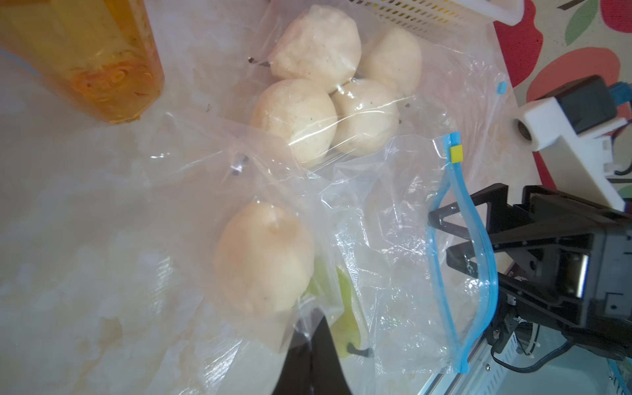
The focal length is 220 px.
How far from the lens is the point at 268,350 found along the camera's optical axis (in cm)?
21.4

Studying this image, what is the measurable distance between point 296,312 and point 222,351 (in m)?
0.112

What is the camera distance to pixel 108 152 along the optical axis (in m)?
0.173

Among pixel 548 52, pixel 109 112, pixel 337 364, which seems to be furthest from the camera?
pixel 548 52

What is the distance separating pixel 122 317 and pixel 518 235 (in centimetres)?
30.8

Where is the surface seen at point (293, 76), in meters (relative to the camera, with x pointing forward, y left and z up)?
(0.194, 0.016, 0.096)

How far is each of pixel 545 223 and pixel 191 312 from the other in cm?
28.3

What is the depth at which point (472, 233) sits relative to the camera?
0.172 metres

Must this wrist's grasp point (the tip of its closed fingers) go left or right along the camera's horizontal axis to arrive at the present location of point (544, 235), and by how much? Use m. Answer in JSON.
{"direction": "right", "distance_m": 0.162}

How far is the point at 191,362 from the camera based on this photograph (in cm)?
18.6

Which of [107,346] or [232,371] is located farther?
[232,371]

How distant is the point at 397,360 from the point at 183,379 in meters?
0.242

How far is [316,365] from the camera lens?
6.5 centimetres

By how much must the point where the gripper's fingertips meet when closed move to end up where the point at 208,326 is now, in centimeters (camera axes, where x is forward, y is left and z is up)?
(9.9, 9.0, -5.8)

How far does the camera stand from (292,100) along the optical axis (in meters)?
0.174

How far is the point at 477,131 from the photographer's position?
401 millimetres

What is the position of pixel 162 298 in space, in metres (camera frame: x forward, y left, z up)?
(0.181, 0.122, -0.080)

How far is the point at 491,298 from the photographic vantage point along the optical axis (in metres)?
0.151

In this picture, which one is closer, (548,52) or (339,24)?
(339,24)

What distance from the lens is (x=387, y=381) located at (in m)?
0.273

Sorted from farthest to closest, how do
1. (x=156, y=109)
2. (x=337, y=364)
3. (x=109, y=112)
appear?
1. (x=156, y=109)
2. (x=109, y=112)
3. (x=337, y=364)

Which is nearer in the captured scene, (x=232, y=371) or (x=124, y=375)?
(x=124, y=375)

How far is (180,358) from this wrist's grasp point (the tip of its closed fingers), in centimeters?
16.0

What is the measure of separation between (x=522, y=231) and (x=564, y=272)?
32 millimetres

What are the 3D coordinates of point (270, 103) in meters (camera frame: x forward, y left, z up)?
(0.173, 0.032, 0.066)

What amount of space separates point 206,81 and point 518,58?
26.23 inches

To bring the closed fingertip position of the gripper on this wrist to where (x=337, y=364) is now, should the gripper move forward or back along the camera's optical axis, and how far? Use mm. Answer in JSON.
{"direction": "back", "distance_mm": 30}
